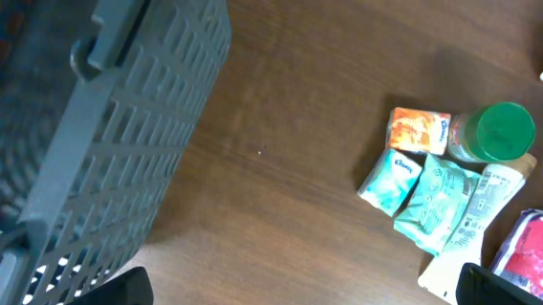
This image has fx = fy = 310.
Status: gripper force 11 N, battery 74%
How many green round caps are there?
There is one green round cap.
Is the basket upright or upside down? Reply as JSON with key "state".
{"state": "upright"}
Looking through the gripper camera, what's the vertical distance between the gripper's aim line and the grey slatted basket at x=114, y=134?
Up 6 mm
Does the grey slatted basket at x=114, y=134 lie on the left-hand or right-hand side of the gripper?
Left
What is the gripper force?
The gripper force is 11 N.
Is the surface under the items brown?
Yes, the surface is brown.
